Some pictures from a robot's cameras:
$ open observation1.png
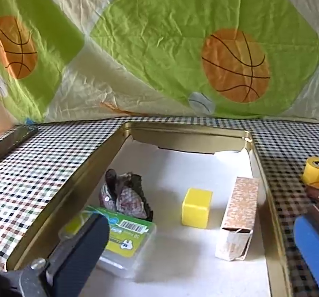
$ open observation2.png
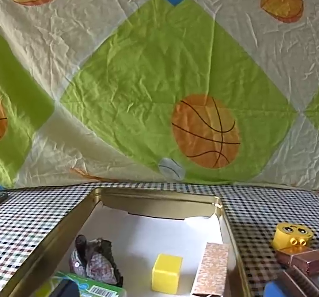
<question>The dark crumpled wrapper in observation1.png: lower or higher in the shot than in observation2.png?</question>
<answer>higher</answer>
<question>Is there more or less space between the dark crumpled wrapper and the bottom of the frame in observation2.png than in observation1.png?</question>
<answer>less</answer>
